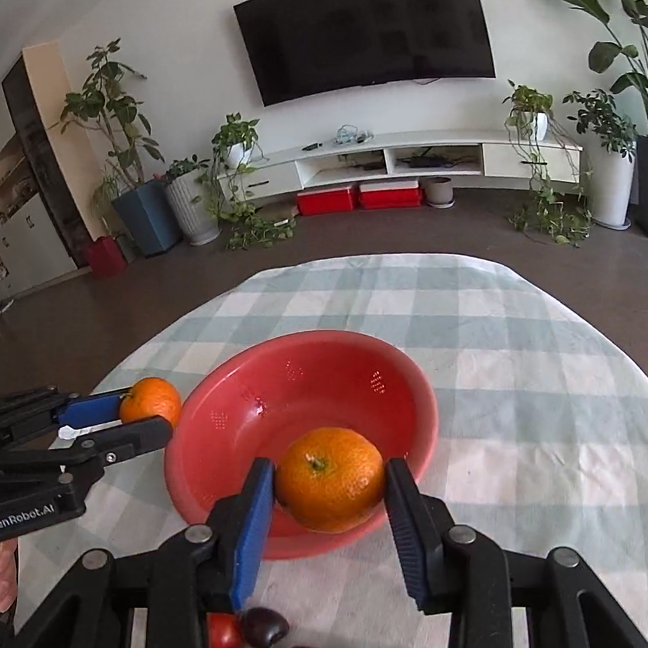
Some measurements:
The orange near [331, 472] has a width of 36 millimeters.
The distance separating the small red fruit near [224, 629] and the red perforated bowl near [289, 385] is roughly 209 millimeters.
